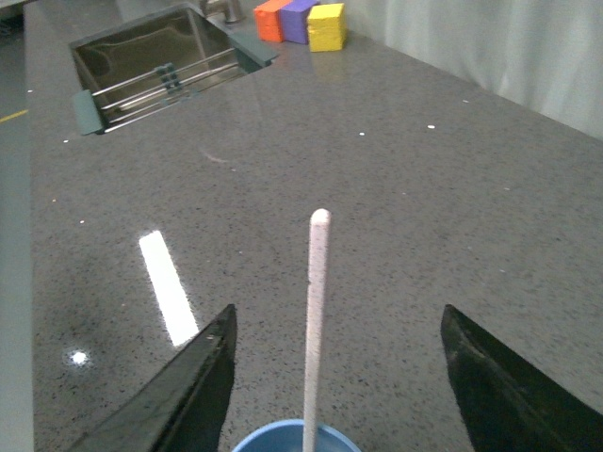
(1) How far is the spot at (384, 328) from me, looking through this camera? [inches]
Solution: 12.4
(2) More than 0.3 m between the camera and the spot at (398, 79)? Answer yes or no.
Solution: yes
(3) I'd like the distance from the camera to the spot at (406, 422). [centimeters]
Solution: 26.3
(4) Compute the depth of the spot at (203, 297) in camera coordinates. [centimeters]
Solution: 37.1
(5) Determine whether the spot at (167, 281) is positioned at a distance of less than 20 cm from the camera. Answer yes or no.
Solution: no
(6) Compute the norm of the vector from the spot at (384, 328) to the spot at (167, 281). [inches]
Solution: 9.0
